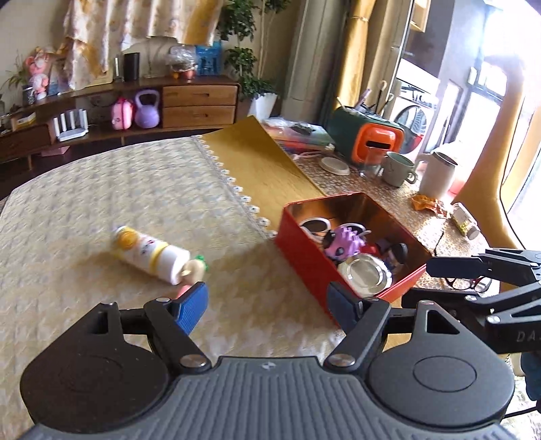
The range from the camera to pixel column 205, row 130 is 163.0 centimetres.
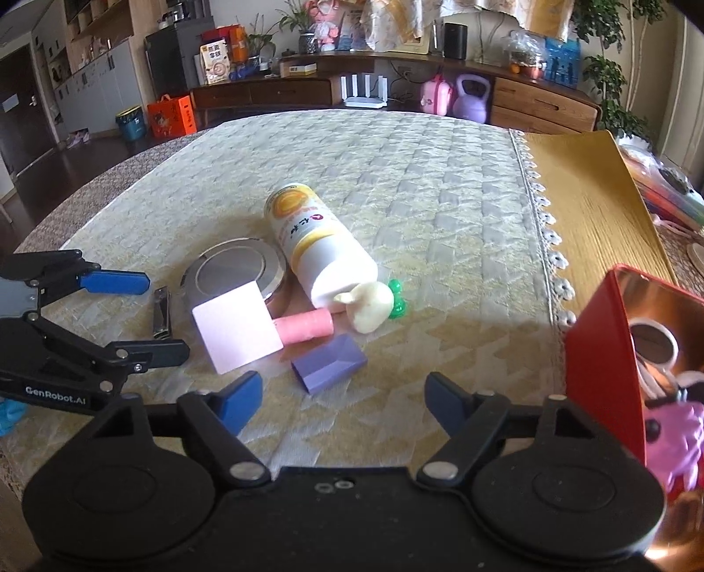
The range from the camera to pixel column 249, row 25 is 161.8 centimetres.
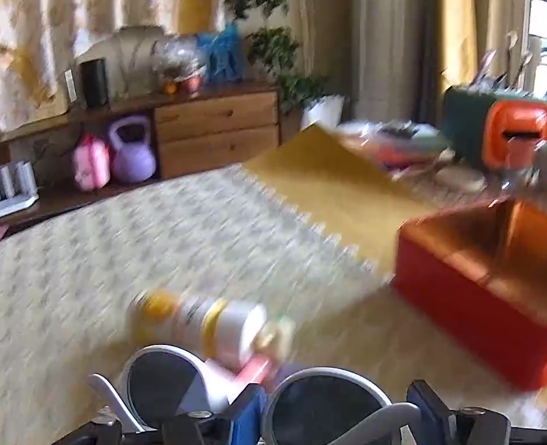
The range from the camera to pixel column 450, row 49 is 156.6 centimetres.
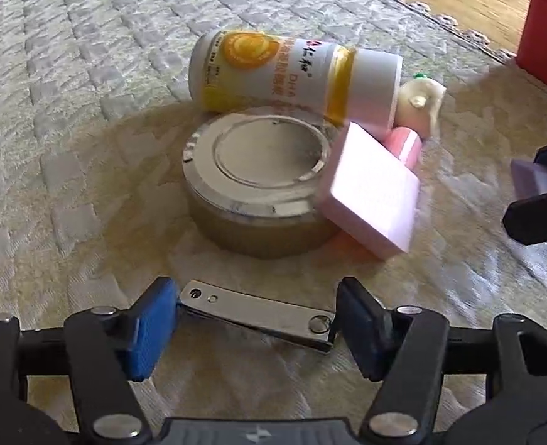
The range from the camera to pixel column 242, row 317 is 15.3 centimetres.
